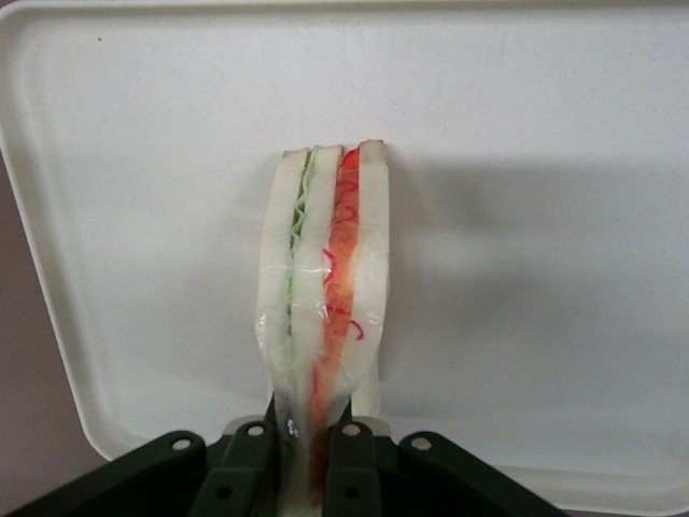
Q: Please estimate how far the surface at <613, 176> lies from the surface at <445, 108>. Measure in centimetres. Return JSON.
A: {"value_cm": 8.3}
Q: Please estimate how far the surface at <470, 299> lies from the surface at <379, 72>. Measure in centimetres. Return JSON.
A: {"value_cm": 11.9}
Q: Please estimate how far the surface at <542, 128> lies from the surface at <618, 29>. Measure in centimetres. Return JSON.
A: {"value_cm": 4.5}
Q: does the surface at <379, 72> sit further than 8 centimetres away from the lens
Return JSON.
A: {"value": true}
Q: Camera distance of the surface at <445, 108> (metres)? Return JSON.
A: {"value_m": 0.185}
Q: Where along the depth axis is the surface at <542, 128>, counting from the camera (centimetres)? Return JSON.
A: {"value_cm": 18.4}
